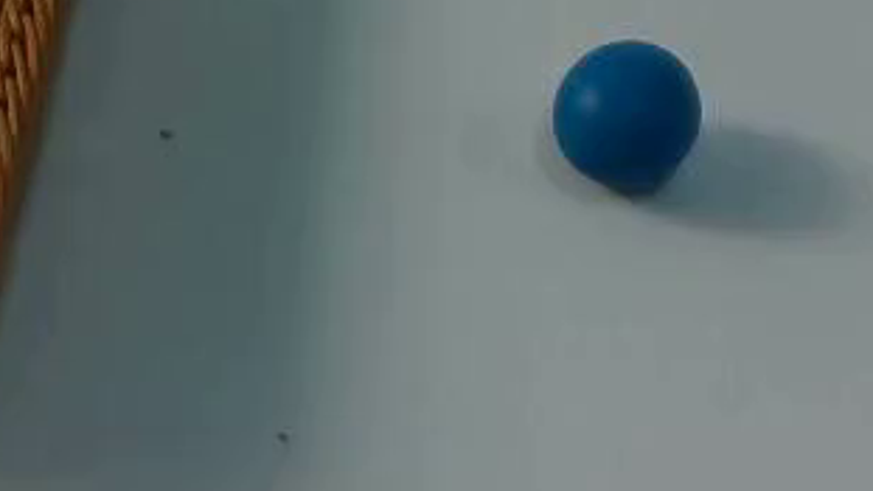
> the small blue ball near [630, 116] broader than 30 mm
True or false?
true
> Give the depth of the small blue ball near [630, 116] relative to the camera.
From the look of it, the small blue ball near [630, 116] is 494 mm from the camera.
